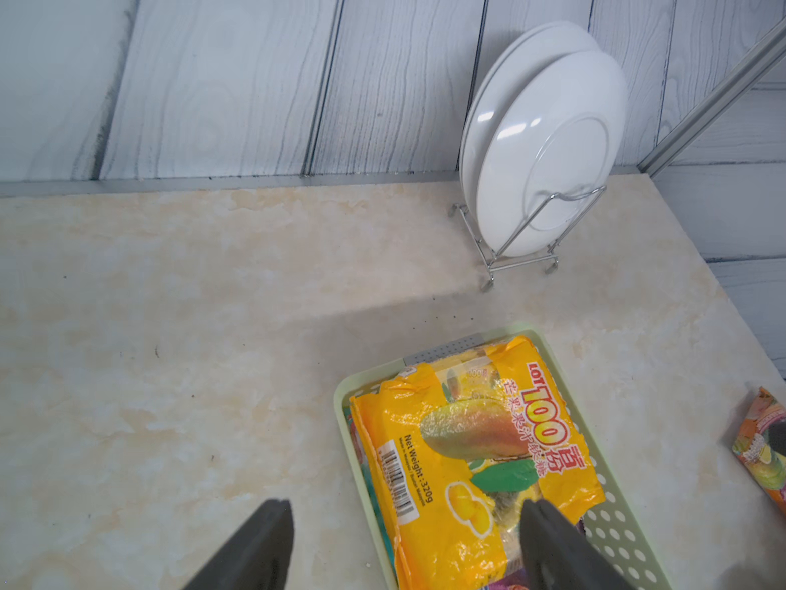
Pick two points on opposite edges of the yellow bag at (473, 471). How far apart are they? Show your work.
True size ≈ 15.7 cm
Opposite edges: (378, 499), (583, 440)
Size in the image = √((583 − 378)² + (499 − 440)²) = 213 px
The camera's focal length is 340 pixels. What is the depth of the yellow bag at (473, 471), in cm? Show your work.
Depth = focal length × true size ÷ size in the image = 340 × 15.7 ÷ 213 = 25.1 cm
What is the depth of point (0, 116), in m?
0.30
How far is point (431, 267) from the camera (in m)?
0.43
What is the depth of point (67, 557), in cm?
24.0
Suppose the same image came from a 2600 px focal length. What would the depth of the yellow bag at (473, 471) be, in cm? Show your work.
Depth = focal length × true size ÷ size in the image = 2600 × 15.7 ÷ 213 = 191.6 cm
